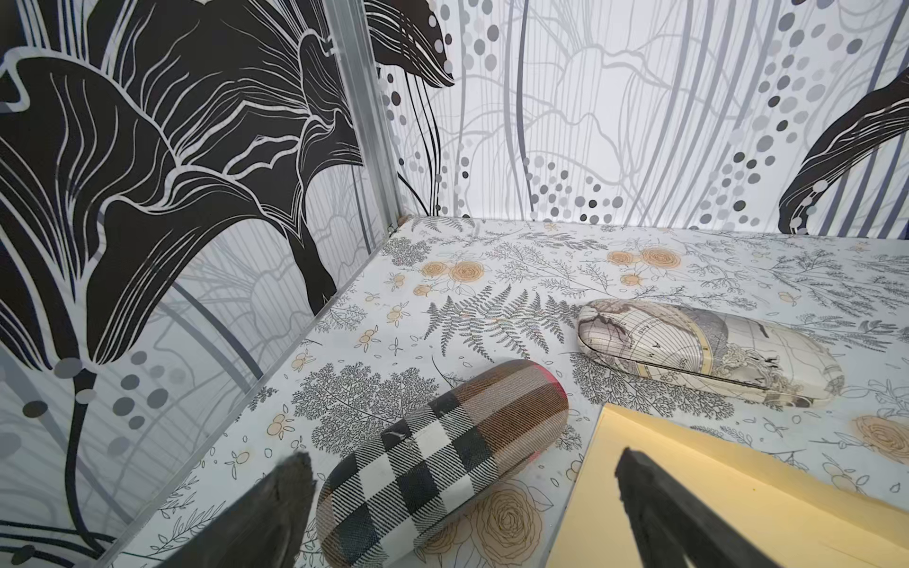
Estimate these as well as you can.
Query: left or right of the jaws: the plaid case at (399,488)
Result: Left.
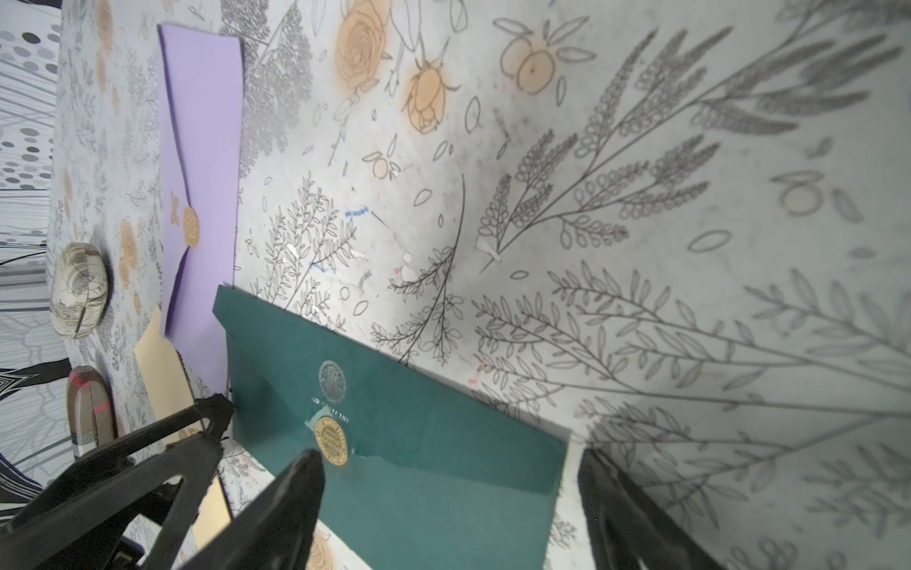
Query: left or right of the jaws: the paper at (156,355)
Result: Left.
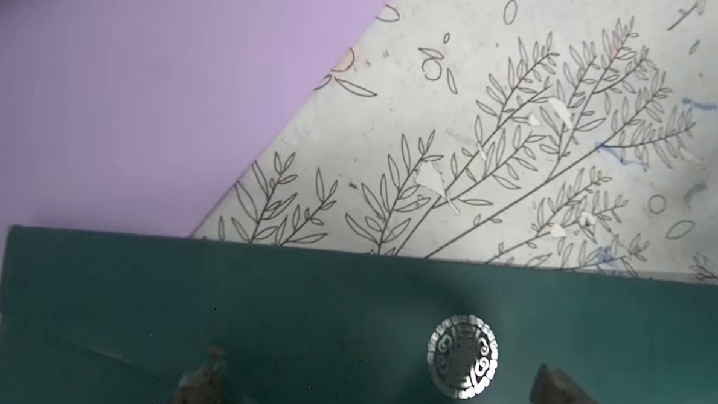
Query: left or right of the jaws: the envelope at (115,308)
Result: Left.
